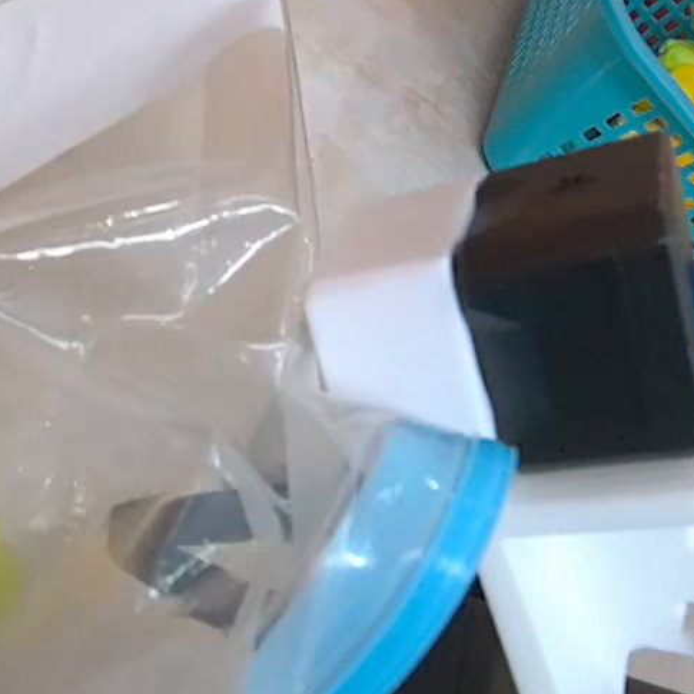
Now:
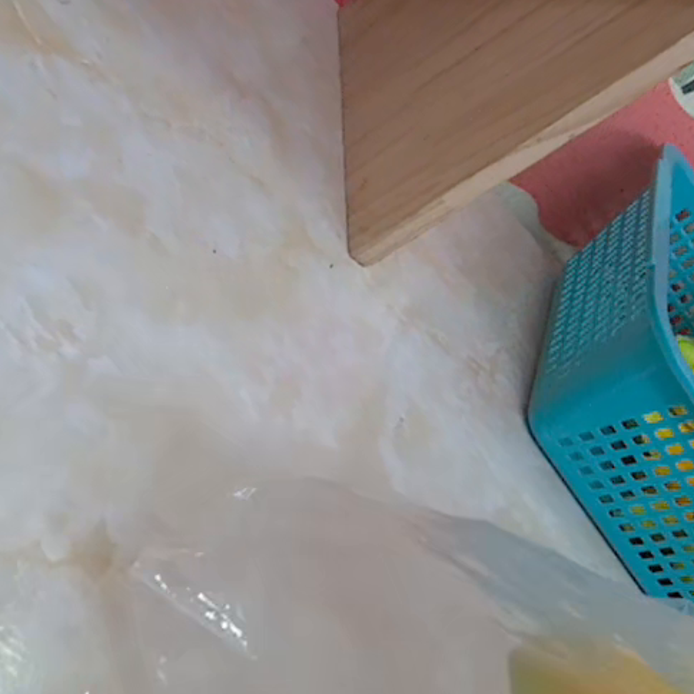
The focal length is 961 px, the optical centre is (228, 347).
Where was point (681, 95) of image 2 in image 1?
out of view
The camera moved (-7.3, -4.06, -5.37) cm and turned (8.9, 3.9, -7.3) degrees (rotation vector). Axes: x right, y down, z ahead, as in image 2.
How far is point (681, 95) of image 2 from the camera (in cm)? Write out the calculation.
Match in image 1: out of view, so can't triangulate
Depth ≈ 67.0 cm
